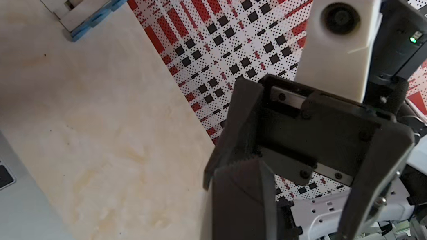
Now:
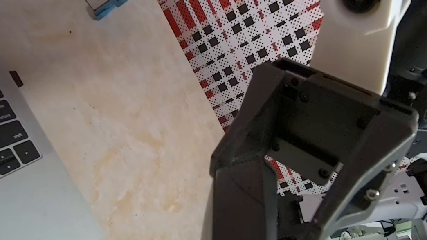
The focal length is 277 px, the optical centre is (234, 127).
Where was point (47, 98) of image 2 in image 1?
[21, 122]
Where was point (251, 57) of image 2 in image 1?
[235, 67]
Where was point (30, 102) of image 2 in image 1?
[2, 127]
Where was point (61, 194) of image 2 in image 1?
[38, 217]
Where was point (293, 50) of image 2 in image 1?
[275, 57]
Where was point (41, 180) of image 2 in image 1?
[16, 204]
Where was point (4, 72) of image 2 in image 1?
out of view
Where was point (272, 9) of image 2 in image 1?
[251, 19]
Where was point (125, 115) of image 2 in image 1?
[106, 133]
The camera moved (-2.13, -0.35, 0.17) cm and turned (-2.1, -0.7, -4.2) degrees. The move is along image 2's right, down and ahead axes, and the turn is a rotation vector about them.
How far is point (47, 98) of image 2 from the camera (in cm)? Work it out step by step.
In image 1: (21, 122)
Lens distortion: small
With the camera's turn undone = (21, 122) rotated by (2.1, 0.7, 4.2) degrees = (27, 97)
Shift in x = 27 - 47 = -20 px
Pixels from centre = 27 - 234 = -207 px
Depth = (focal length * move right - pixels from centre * move ahead) / shift = (277 * (-2.13) - (-207) * 0.17) / (-20) = (-590.01 - (-35.19)) / (-20) = -554.82 / (-20) = 27.7 cm
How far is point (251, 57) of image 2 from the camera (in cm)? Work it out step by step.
In image 1: (235, 67)
Lens distortion: small, but non-square pixels can throw off triangulation
Estimated depth: about 70.3 cm
